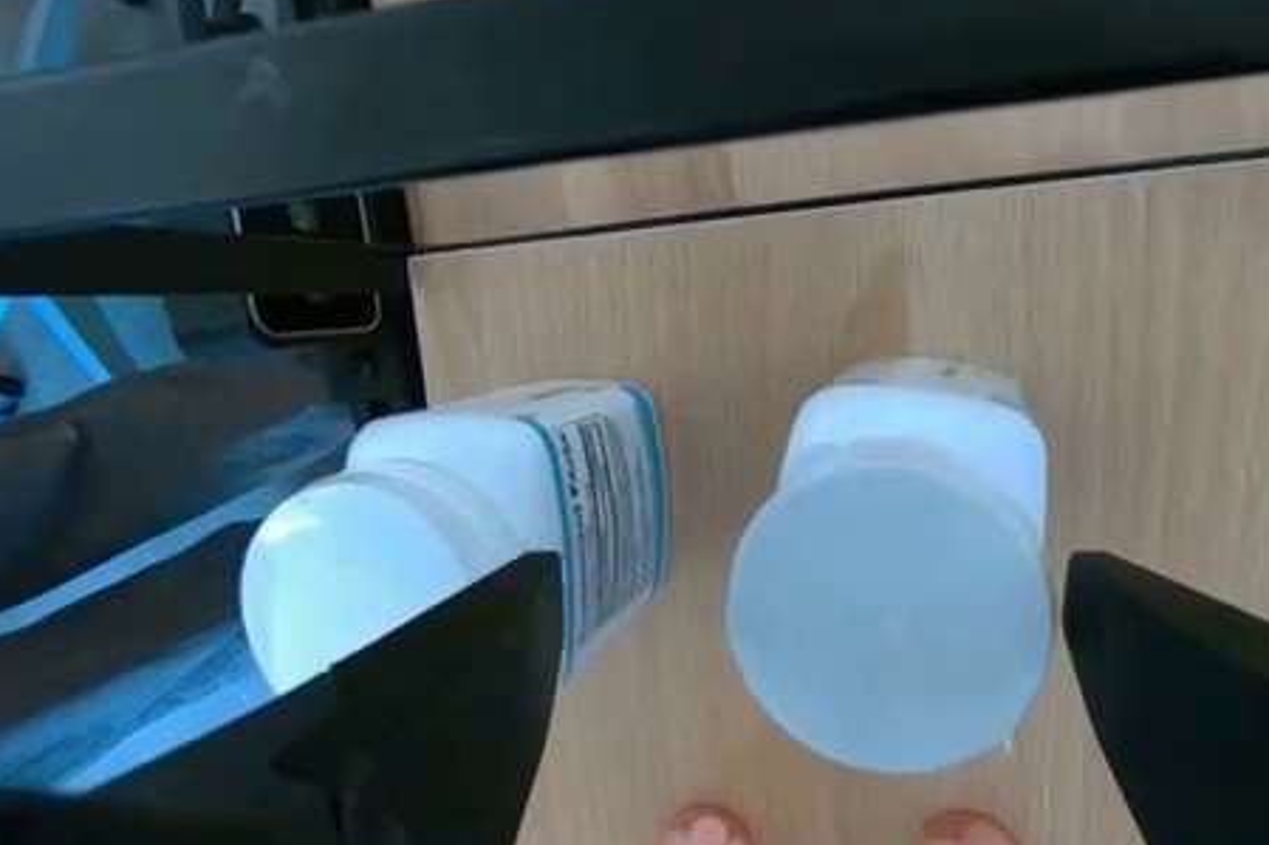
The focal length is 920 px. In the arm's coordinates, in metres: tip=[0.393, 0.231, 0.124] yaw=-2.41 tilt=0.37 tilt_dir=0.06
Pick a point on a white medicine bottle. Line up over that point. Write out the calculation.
White medicine bottle: pixel (883, 606)
Where the gripper would land: (828, 583)
Offset right in the picture: about 0.006 m
Offset up in the picture: about -0.003 m
Picture right, in the arm's axes = (cos(yaw), sin(yaw)) = (cos(-2.41), sin(-2.41)) = (-0.744, -0.668)
Picture up, in the arm's axes = (-sin(yaw), cos(yaw)) = (0.668, -0.744)
Move = offset right * picture right + offset up * picture up = 0.006 * (-0.744, -0.668) + (-0.003) * (0.668, -0.744) = (-0.006, -0.002) m
New position = tip + move = (0.393, 0.231) + (-0.006, -0.002) = (0.387, 0.229) m
Length of the move = sqrt((-0.006)^2 + (-0.002)^2) = 0.006 m
Lined up before the move (within 0.02 m)? 0.006 < 0.02, so yes
